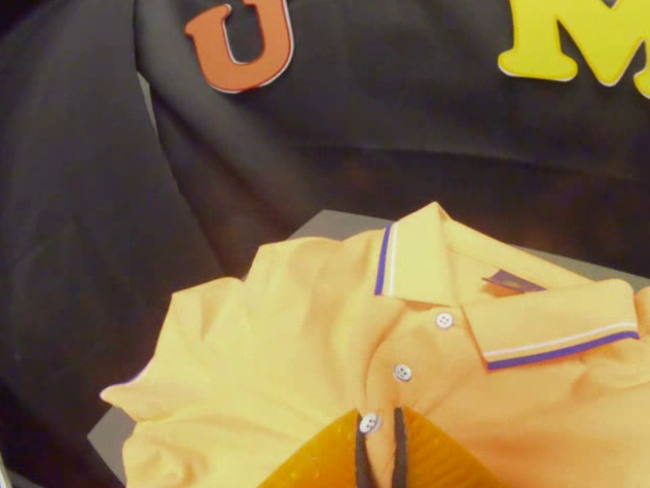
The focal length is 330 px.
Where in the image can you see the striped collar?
[550, 337]

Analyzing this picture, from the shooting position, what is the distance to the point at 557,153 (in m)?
0.41

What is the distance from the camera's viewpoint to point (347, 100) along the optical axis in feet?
1.75

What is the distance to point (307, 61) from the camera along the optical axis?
502 millimetres

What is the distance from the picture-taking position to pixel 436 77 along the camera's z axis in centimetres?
43.2

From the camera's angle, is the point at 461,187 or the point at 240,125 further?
the point at 240,125

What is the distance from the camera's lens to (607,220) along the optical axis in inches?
16.86

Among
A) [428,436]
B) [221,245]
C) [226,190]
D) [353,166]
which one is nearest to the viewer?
[428,436]

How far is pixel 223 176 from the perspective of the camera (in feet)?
2.62

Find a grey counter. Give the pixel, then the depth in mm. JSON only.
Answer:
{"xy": [336, 222], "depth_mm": 279}

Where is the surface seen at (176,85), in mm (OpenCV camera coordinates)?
(-375, -444, 645)

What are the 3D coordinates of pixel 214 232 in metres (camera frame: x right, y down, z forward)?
(-0.328, -0.048, 0.943)

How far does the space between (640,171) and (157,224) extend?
42.67 inches

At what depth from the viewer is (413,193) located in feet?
2.00

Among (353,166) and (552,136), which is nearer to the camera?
(552,136)

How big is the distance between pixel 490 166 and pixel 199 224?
2.588ft

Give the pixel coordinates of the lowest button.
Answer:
(368,421)

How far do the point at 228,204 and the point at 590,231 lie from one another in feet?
2.74

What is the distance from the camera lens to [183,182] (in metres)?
0.86

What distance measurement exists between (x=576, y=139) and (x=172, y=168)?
92.7 centimetres
